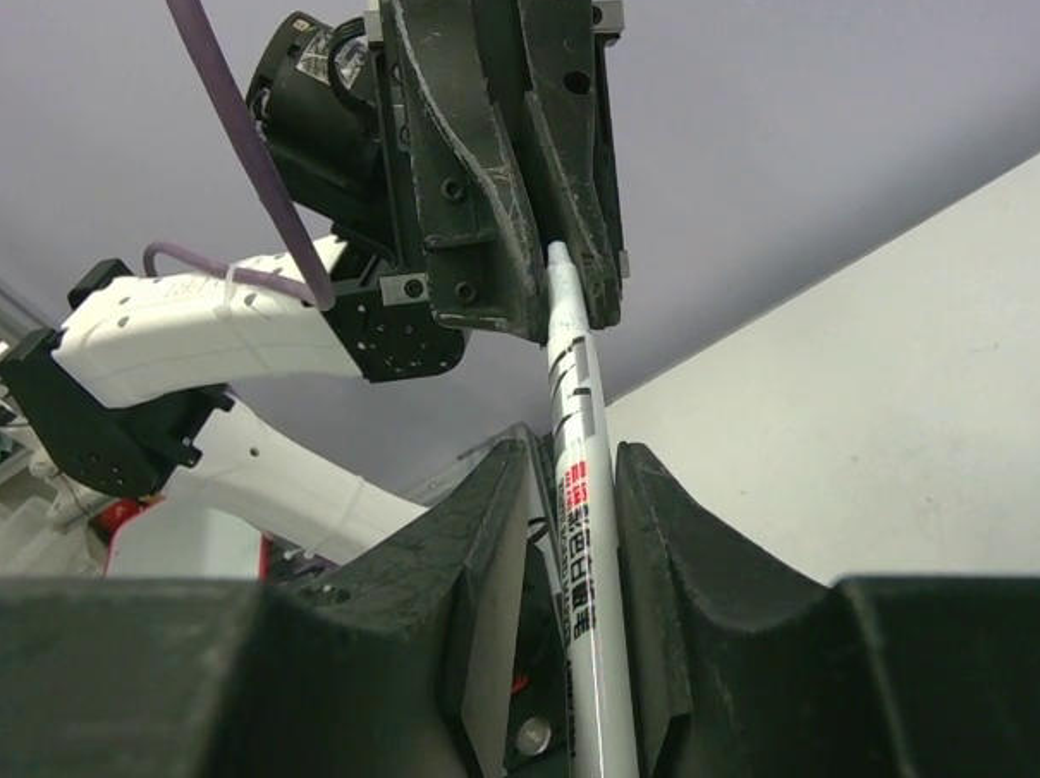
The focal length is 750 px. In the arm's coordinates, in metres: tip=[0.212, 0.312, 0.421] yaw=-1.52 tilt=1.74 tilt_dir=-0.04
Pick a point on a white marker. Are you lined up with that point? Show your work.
White marker: at (602, 717)
Where the gripper would land if it went straight down: below the picture
Offset right in the picture ≈ 0.008 m
Offset up in the picture ≈ -0.056 m, ignoring height (the point only appears above the landing spot because of the viewpoint)
Picture right, in the arm's axes = (cos(yaw), sin(yaw)) = (cos(-1.52), sin(-1.52)) = (0.051, -0.999)
Picture up, in the arm's axes = (-sin(yaw), cos(yaw)) = (0.999, 0.051)
Move = offset right × picture right + offset up × picture up = 0.008 × (0.051, -0.999) + (-0.056) × (0.999, 0.051) = (-0.056, -0.011) m
Goal = tip + move = (0.212, 0.312) + (-0.056, -0.011) = (0.156, 0.301) m
Distance to move = √((-0.056)² + (-0.011)²) = 0.057 m
Lined up (within 0.02 m)? 0.057 ≥ 0.02, so no
